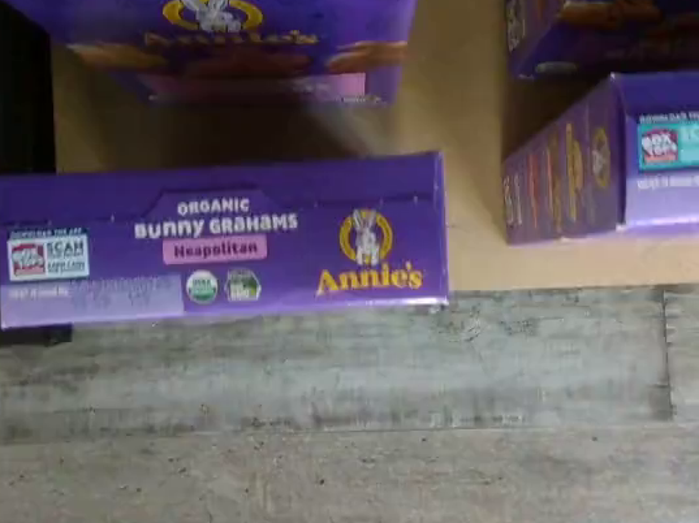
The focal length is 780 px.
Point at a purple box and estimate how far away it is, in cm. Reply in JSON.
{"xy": [197, 11], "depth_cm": 26.4}
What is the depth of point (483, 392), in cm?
49.0
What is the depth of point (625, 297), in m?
0.484
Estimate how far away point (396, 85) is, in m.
0.375
